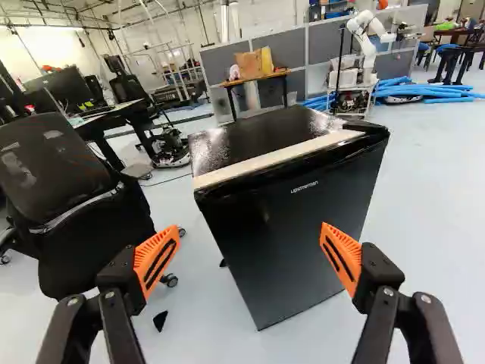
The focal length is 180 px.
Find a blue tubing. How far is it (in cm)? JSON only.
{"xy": [425, 91], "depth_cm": 255.4}
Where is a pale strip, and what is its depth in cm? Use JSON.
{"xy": [276, 161], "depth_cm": 39.8}
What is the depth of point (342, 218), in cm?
53.4
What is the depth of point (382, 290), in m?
0.11
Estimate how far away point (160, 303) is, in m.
1.01
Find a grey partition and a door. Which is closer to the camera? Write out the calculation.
Grey partition: at (328, 47), depth ≈ 270.3 cm
Door: at (304, 236), depth ≈ 51.5 cm
Depths: 51.5 < 270.3
Closer: door
